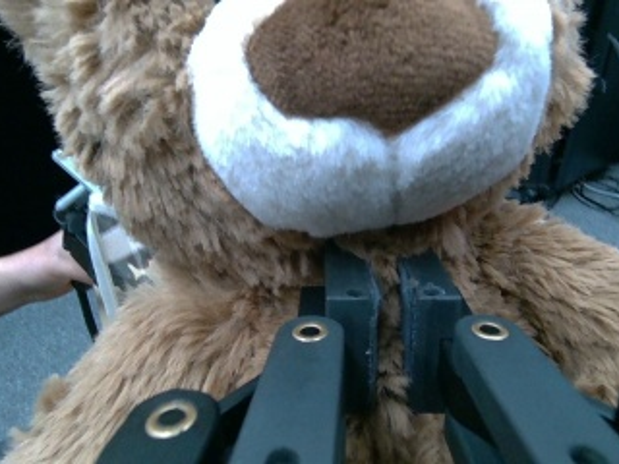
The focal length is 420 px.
From the viewpoint of this photo, the white muzzle @ [354, 165] is 0.079 meters away.
Seen from the camera, the point at [380, 28] lies at a depth of 0.073 meters.
The z-distance from the camera to the point at [113, 360] is 0.096 meters.
The point at [608, 147] and the point at [178, 248] differ in depth, and the closer of them is the point at [178, 248].
